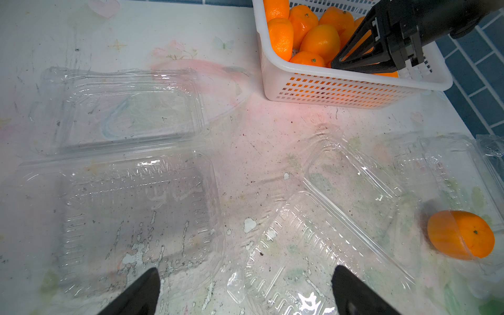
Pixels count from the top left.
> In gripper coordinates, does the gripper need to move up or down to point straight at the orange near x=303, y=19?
up
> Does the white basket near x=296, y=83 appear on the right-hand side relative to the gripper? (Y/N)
Y
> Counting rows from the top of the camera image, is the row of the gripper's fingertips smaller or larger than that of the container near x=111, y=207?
larger
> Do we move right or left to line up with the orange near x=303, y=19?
right
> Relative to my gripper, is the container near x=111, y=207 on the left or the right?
left
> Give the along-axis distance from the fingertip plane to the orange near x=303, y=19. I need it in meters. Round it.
0.36 m
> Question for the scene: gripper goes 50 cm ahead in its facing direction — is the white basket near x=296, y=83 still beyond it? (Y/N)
N
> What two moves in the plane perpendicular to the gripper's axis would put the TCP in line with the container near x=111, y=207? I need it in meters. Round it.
0.18 m left, 0.06 m down
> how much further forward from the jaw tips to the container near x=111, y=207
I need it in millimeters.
125 mm
